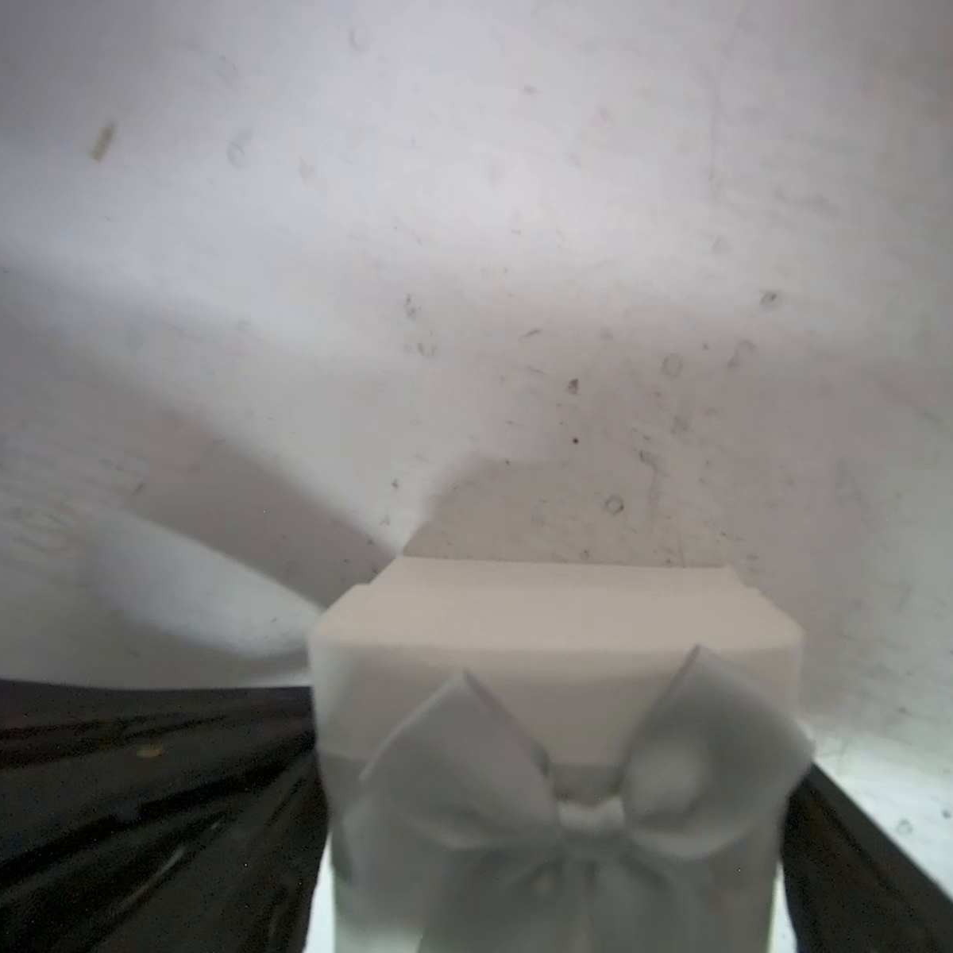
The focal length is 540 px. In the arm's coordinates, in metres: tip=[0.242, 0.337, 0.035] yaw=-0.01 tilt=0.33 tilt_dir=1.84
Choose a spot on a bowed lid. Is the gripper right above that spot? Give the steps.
Bowed lid: at (578, 792)
Going straight down, the gripper lands at: (555, 775)
Gap right in the picture ≈ 0.005 m
Gap up in the picture ≈ 0.011 m (measured parallel to the ground, though from here the point appears below the landing spot)
Picture right, in the arm's axes = (cos(yaw), sin(yaw)) = (cos(-0.01), sin(-0.01)) = (1.000, -0.010)
Picture up, in the arm's axes = (-sin(yaw), cos(yaw)) = (0.010, 1.000)
Move = gap right * picture right + gap up * picture up = 0.005 * (1.000, -0.010) + 0.011 * (0.010, 1.000) = (0.005, 0.011) m
Goal = tip + move = (0.242, 0.337) + (0.005, 0.011) = (0.247, 0.348) m
Distance to move = sqrt(0.005^2 + 0.011^2) = 0.012 m
Lined up (within 0.02 m)? 0.012 < 0.02, so yes
